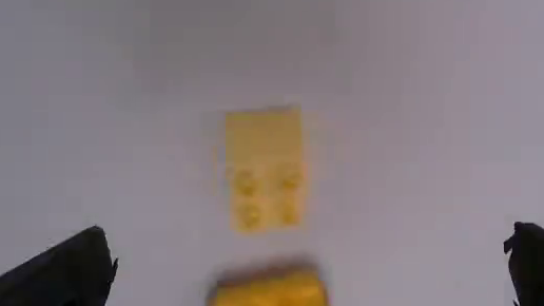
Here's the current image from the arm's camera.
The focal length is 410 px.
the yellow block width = 33mm
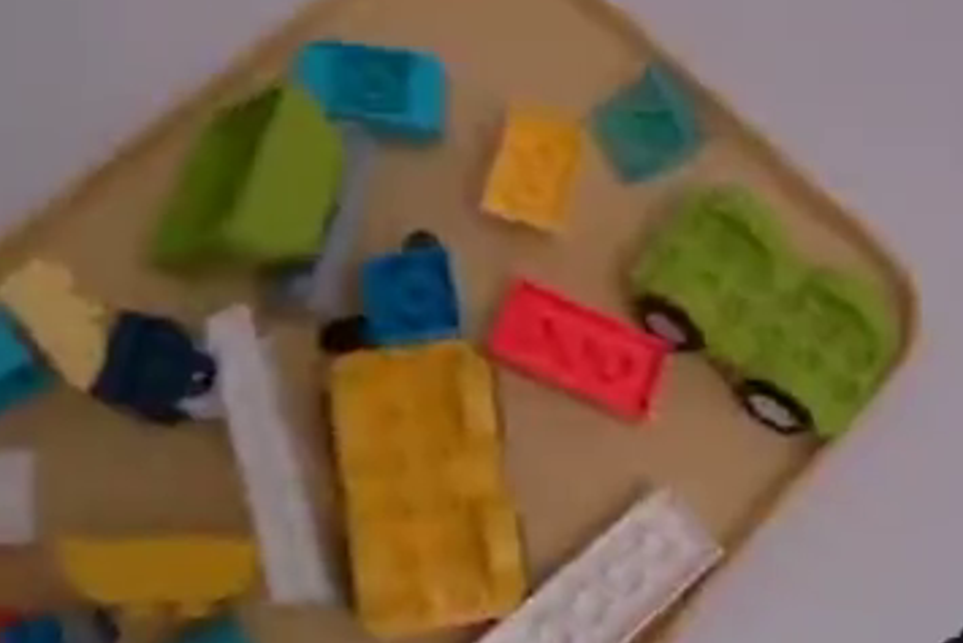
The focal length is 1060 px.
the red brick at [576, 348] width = 33mm
